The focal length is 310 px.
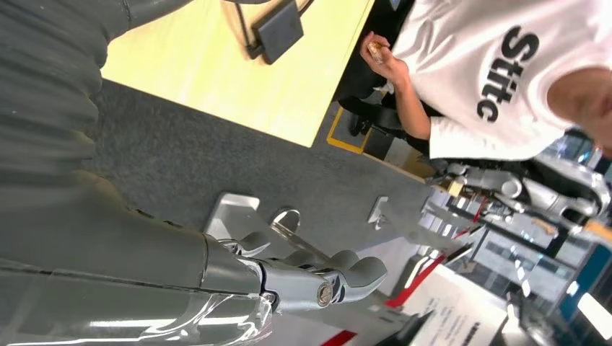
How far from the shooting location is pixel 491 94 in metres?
0.898

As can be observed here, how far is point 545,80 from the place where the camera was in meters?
0.817

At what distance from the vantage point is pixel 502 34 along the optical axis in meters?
0.837

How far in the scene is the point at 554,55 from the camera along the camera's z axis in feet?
2.595

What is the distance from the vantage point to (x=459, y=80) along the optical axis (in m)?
0.921

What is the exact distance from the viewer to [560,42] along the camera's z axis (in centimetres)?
78.2

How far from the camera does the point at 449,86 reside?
0.940m

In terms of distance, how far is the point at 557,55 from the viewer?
2.582 feet
